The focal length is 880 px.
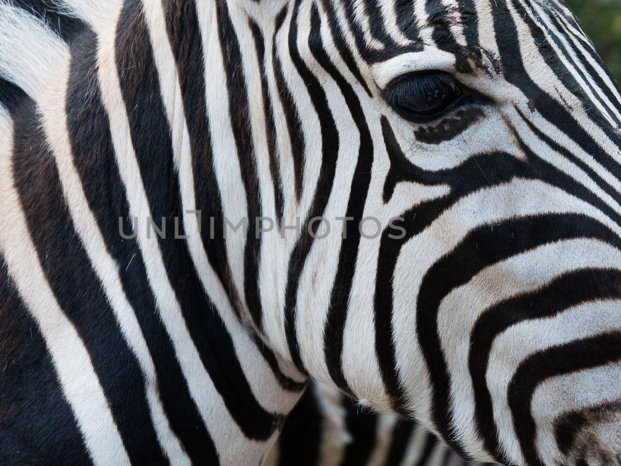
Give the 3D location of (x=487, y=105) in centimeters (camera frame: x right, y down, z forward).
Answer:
(35, -25, 177)

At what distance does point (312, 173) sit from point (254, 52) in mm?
304

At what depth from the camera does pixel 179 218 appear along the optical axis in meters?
2.02

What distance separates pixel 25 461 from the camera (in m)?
1.90

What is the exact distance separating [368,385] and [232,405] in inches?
13.8

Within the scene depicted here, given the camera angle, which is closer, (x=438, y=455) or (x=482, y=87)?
(x=482, y=87)

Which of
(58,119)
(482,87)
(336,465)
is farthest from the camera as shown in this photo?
(336,465)

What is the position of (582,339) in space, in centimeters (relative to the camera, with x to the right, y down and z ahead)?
(52, 20, 172)

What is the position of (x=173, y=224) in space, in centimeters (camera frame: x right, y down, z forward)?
(-32, -2, 202)

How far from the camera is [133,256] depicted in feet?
6.57

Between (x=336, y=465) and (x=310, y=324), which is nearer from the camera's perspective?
(x=310, y=324)

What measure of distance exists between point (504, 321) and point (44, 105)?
3.93ft

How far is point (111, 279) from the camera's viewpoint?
199 cm

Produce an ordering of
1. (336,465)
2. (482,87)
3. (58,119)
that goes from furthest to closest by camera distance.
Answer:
(336,465) → (58,119) → (482,87)

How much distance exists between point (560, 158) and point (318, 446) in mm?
2480

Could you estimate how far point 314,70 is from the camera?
1.85 m

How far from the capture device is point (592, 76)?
1.85 m

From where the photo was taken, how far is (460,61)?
1.74 meters

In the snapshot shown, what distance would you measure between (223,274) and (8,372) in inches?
20.8

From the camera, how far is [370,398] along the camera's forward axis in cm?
198

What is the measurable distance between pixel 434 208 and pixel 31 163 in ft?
3.16

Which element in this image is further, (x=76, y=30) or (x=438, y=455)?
(x=438, y=455)

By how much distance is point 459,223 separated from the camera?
1765mm
